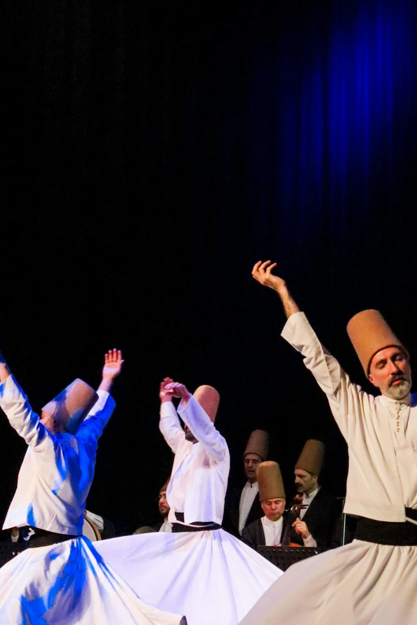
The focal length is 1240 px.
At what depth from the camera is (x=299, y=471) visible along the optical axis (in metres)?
9.52

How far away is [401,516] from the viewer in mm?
4030

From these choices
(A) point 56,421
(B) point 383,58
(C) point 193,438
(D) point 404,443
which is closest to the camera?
(D) point 404,443

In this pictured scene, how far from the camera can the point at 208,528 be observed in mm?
7286

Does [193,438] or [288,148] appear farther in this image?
[288,148]

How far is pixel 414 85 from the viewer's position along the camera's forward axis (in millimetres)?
9949

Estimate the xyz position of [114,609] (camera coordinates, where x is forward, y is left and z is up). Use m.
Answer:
(5.56, 0.43, -1.35)

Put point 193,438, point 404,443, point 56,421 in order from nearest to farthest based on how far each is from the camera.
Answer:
1. point 404,443
2. point 56,421
3. point 193,438

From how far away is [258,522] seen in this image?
9.35 metres

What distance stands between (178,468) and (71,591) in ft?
6.77

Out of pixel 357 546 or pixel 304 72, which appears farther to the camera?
pixel 304 72

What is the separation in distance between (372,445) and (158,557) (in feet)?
10.6

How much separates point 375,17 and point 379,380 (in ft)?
21.6

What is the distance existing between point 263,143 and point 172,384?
190 inches

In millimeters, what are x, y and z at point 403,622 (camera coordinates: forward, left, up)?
(3794, -603, -957)

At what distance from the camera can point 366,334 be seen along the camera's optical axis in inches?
174

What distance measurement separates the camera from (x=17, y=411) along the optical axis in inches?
224

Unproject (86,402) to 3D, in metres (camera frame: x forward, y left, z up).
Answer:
(6.13, 0.61, -0.45)

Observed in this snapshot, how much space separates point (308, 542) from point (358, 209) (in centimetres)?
283

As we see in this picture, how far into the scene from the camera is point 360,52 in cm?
1035

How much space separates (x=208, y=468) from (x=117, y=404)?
389 cm

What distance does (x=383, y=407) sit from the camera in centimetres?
423
